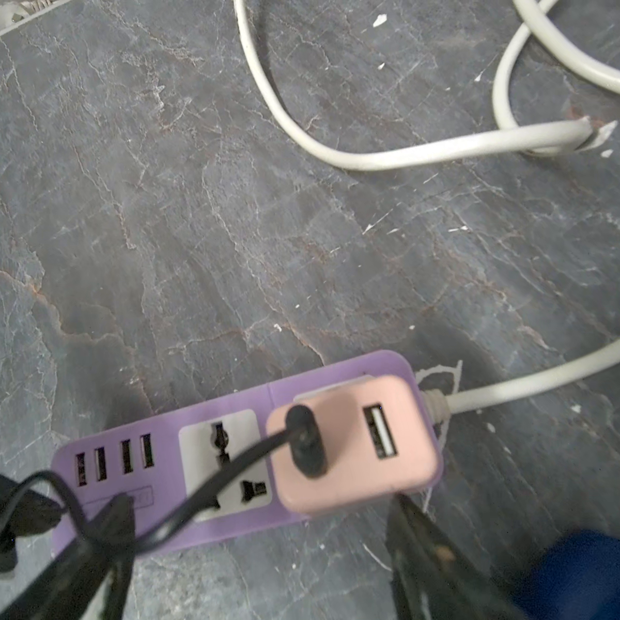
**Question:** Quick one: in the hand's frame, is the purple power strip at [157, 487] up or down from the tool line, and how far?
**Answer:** Down 2.5 centimetres

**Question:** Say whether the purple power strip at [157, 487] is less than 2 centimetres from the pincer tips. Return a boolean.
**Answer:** False

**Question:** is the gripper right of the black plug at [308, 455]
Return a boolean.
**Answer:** False

